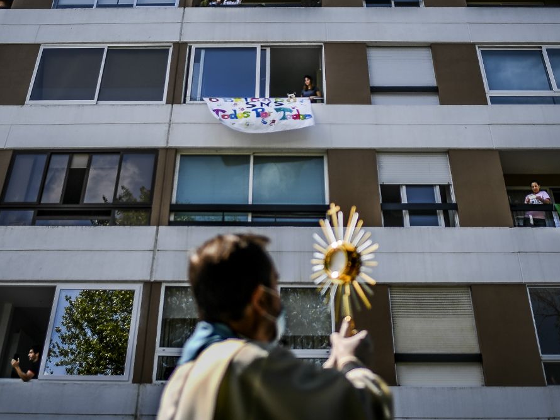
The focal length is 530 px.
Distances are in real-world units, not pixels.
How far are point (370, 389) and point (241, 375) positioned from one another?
23.5 inches

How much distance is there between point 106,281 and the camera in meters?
10.7

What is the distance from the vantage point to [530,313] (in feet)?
34.3

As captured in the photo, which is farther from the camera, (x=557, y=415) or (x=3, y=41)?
(x=3, y=41)

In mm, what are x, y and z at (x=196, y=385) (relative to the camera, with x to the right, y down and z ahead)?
(-307, 649, 1935)

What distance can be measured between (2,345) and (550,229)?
39.9ft

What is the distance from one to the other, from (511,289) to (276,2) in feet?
35.7

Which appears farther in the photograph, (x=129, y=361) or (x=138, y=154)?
(x=138, y=154)

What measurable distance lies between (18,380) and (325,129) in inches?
327

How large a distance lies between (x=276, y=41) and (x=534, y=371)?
9.68 metres

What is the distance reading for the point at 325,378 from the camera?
6.64ft

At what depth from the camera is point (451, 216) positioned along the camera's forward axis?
38.3 feet

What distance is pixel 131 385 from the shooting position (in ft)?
31.9

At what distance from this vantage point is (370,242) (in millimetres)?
10951

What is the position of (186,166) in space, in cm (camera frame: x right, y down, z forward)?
(-219, -101, 1225)

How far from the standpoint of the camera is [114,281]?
35.1 ft

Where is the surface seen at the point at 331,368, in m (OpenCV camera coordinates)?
(0.22, 0.68, 2.27)

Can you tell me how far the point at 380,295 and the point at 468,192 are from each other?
127 inches

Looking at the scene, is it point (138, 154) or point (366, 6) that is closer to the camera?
point (138, 154)

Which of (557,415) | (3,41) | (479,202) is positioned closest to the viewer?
(557,415)

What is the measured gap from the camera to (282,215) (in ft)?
38.3

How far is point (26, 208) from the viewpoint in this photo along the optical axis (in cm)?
1162

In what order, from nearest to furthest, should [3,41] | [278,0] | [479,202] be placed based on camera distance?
[479,202] < [3,41] < [278,0]
